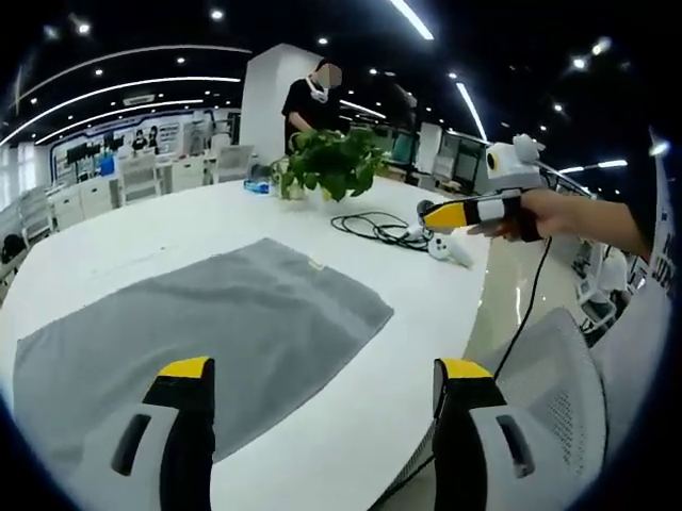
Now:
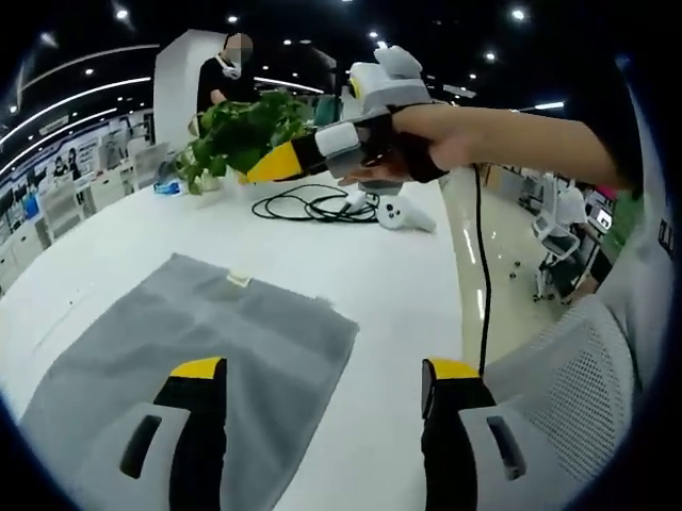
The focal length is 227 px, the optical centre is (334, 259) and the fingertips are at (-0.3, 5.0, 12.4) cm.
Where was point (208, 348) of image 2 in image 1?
[288, 298]
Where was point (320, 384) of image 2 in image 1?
[358, 338]
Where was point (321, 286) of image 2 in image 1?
[375, 283]
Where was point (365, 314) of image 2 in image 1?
[401, 306]
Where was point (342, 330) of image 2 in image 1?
[382, 311]
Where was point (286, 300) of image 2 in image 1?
[348, 284]
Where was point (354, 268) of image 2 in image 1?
[401, 278]
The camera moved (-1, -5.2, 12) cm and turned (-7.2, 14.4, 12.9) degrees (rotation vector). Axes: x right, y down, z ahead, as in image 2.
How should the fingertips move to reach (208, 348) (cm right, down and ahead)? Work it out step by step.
Match in image 1: (288, 298)
Lens distortion: too large to triangulate
Depth ~ 20.8 cm
Right of the camera ~ -13.9 cm
Down from the camera ~ 9.9 cm
From the fingertips = (right, down, depth) - fingertips = (-13.9, 9.9, 20.8) - (-0.3, 5.0, 12.4) = (-13.6, 4.9, 8.4) cm
Between the fingers? no
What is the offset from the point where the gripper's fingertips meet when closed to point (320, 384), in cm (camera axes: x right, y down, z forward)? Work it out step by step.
Match in image 1: (358, 338)
Lens distortion: too large to triangulate
Depth ~ 19.4 cm
Right of the camera ~ -1.4 cm
Down from the camera ~ 12.1 cm
From the fingertips = (right, down, depth) - fingertips = (-1.4, 12.1, 19.4) - (-0.3, 5.0, 12.4) = (-1.1, 7.1, 7.0) cm
Between the fingers? no
